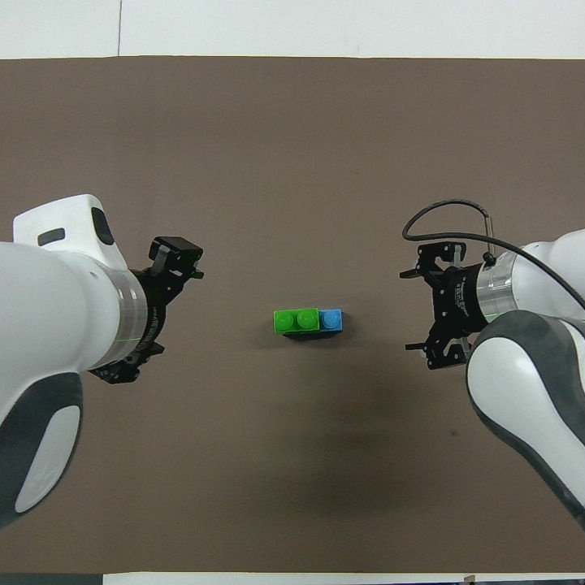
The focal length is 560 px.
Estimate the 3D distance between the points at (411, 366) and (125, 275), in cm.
51.5
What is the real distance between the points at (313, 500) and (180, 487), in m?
0.197
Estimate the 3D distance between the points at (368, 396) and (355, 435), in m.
0.062
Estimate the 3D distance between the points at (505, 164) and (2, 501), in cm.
78.9
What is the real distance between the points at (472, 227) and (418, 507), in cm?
43.1
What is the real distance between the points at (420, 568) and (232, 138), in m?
0.715
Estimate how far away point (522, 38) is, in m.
0.906
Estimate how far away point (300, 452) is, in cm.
82.9
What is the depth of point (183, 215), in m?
0.877
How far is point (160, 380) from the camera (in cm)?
84.4
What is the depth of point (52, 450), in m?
0.338
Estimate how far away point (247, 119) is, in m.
0.888
